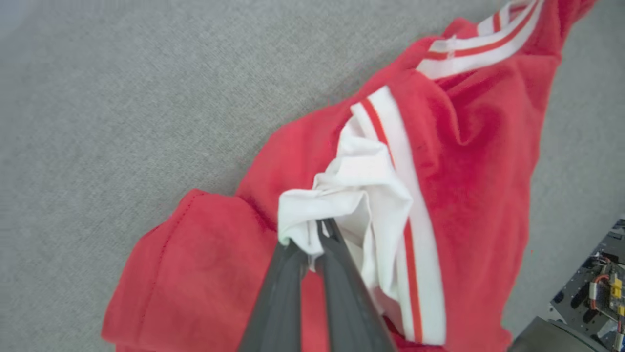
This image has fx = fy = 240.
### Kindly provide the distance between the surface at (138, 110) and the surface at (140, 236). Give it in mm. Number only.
86

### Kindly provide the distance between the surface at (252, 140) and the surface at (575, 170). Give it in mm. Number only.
257

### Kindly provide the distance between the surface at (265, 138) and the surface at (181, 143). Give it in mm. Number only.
57

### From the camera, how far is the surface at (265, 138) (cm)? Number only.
16.0

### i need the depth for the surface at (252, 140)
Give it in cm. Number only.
16.0

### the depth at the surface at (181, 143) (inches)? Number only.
6.3

